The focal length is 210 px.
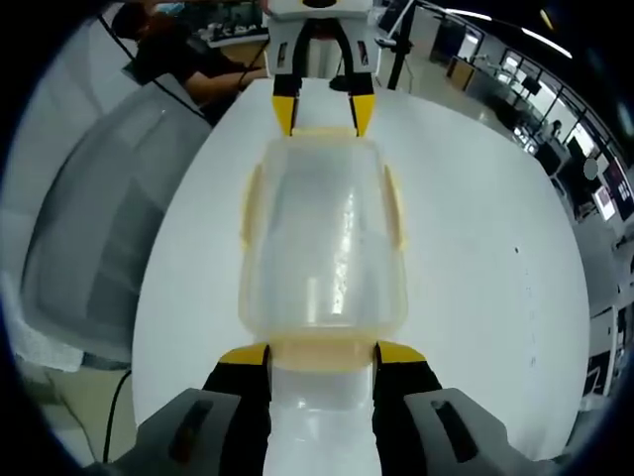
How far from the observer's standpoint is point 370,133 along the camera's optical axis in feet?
1.131

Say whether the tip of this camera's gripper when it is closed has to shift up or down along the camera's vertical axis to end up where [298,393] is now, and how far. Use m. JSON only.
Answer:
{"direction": "down", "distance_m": 0.093}

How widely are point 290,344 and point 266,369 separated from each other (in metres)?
0.031

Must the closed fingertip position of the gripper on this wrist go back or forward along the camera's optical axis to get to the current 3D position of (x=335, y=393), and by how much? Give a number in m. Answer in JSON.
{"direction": "forward", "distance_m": 0.044}

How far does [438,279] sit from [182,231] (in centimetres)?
33.6

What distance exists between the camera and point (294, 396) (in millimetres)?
168

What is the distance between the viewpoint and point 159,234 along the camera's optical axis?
230 mm

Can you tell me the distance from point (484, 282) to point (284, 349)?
0.946 feet

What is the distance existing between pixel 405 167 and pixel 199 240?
327 millimetres

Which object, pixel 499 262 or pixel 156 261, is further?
pixel 499 262

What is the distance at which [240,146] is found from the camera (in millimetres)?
307

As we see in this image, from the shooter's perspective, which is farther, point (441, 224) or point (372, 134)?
point (372, 134)

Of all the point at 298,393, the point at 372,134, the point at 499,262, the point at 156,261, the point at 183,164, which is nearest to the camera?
the point at 298,393

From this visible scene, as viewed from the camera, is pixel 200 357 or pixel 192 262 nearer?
pixel 200 357

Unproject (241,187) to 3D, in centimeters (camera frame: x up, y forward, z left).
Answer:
(7.7, 26.8, 11.1)

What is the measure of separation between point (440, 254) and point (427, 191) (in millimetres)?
106

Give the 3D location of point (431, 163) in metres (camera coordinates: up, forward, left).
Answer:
(0.148, 0.326, -0.202)

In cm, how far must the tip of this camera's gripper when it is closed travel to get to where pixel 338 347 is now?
2.0

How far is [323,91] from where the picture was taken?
1.369 feet

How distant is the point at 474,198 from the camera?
30.1 cm

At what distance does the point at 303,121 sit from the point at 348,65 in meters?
0.235

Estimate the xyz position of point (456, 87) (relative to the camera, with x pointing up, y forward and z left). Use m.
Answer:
(3.294, 2.791, -2.843)

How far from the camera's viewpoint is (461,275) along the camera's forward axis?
236mm

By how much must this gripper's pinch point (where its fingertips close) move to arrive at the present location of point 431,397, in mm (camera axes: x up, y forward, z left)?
(2, -77, -27)

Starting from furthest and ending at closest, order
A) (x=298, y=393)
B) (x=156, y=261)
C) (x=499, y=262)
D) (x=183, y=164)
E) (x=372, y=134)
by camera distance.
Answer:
1. (x=372, y=134)
2. (x=183, y=164)
3. (x=499, y=262)
4. (x=156, y=261)
5. (x=298, y=393)

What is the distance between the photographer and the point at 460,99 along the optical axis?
243.9 cm

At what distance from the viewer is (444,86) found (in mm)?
2614
